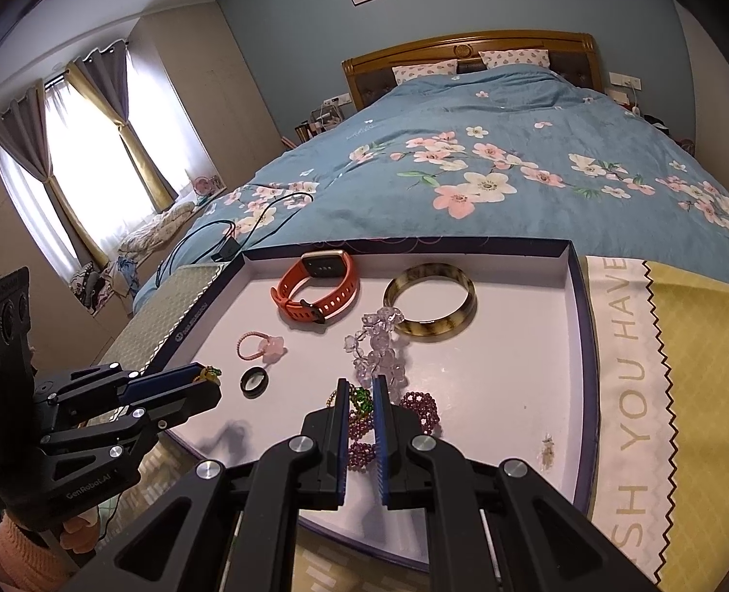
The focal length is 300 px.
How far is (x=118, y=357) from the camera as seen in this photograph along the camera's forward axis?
295 millimetres

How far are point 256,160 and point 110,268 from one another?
1561 millimetres

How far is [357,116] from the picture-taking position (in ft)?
4.68

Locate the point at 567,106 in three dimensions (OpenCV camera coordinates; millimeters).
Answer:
(883, -840, 873)

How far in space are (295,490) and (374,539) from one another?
0.08 m

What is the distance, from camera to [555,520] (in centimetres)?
4.4

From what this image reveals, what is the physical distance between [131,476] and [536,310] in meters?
0.24

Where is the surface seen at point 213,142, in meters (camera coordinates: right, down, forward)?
(-1.220, -1.281, 1.985)

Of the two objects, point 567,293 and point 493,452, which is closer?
point 493,452

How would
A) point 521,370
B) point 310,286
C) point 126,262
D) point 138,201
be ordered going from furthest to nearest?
point 138,201 → point 126,262 → point 310,286 → point 521,370

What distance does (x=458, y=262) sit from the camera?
0.20m

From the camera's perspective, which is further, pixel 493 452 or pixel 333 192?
pixel 333 192

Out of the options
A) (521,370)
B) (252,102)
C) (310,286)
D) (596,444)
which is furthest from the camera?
(252,102)

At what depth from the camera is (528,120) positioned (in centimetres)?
76.9

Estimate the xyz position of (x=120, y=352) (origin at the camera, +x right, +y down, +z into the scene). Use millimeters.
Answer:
(-335, 71, 303)

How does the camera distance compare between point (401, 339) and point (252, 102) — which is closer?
point (401, 339)

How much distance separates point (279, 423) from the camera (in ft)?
0.54

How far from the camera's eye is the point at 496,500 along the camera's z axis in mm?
59

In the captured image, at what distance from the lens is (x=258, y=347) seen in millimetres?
206

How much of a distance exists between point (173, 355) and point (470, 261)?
0.840 ft

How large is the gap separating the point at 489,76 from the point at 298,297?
177.4 cm

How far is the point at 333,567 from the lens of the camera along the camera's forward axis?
0.312ft

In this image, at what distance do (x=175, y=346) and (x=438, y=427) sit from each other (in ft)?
0.74
